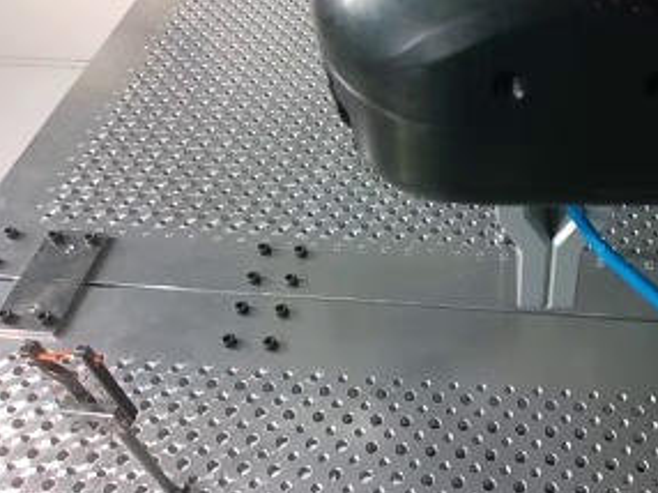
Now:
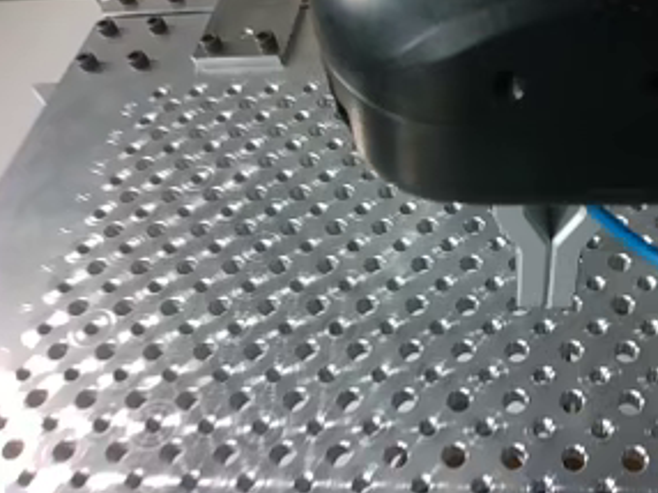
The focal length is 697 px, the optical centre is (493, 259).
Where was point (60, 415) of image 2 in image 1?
out of view
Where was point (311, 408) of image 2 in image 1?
out of view
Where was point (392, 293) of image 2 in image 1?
out of view
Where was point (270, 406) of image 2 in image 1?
out of view
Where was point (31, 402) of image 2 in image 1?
out of view
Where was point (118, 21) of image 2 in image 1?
out of view
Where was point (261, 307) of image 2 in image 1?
out of view
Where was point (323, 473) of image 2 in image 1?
out of view
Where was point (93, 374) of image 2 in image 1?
out of view
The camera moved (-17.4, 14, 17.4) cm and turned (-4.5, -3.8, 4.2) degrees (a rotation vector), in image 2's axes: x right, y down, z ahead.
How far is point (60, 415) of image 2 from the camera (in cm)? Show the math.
Same point in image 1: out of view, so can't triangulate
Estimated depth ≈ 25.9 cm
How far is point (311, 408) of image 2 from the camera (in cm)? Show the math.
Same point in image 1: out of view, so can't triangulate
Estimated depth ≈ 25.3 cm
